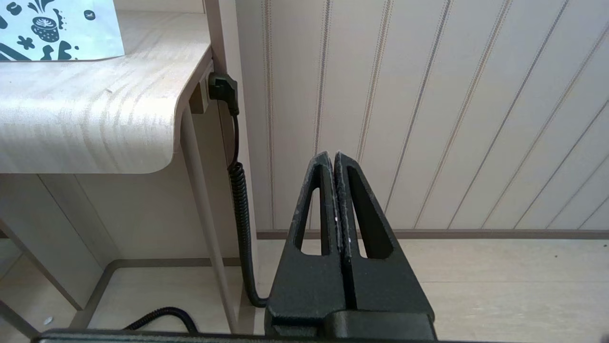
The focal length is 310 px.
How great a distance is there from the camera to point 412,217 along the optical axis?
1.259 m

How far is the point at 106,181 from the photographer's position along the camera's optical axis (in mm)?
860

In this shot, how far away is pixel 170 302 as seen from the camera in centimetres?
108.0

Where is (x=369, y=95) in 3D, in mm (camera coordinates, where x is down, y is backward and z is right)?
(-207, -824, 171)

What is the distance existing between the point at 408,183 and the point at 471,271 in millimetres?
526

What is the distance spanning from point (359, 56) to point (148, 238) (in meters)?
0.923

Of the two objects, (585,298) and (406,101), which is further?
(585,298)

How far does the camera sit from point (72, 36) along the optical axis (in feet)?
1.225

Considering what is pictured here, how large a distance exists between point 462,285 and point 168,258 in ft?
3.833

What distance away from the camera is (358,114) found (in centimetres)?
86.8

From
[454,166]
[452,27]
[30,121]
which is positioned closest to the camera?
[30,121]

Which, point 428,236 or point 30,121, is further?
point 428,236

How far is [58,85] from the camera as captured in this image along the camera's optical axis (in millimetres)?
317

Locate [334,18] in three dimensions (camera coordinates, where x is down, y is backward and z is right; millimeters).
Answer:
(-342, -677, 63)

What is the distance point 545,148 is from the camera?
95.7 centimetres

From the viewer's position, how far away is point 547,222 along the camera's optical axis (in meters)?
1.281

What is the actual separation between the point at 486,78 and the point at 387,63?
0.261 metres
